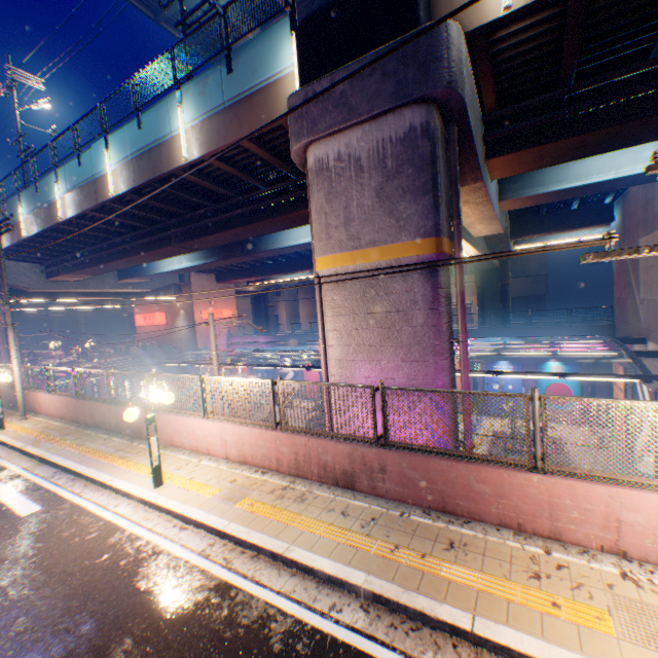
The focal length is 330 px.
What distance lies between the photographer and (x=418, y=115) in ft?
22.7

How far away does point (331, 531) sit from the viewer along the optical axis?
5.61 m

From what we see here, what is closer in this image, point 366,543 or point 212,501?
point 366,543

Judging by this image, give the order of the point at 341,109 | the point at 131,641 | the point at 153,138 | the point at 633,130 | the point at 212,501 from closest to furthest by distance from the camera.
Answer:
the point at 131,641 < the point at 212,501 < the point at 341,109 < the point at 633,130 < the point at 153,138

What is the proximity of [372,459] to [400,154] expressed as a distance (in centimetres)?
640

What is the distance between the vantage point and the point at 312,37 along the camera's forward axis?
7945mm

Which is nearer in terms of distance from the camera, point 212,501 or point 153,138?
point 212,501

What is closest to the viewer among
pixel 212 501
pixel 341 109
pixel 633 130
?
pixel 212 501

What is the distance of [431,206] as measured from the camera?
275 inches

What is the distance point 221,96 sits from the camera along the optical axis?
34.7 feet

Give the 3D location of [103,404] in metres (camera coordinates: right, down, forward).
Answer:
(-8.09, 2.71, 11.80)

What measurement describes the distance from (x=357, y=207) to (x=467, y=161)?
339cm

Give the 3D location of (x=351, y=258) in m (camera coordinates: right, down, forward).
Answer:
(0.54, -1.71, 7.99)

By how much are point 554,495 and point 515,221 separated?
23.9 m

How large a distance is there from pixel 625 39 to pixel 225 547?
542 inches

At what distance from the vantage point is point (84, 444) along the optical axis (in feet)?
35.0

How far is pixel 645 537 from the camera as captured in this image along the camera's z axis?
14.5ft

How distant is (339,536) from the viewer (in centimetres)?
545

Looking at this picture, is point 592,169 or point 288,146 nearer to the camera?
point 288,146

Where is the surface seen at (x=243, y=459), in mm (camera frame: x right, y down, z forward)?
(-2167, 3283, 8305)

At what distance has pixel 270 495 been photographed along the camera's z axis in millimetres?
6863

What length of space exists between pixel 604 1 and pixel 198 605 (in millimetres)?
13104

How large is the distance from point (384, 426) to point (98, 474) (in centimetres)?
757
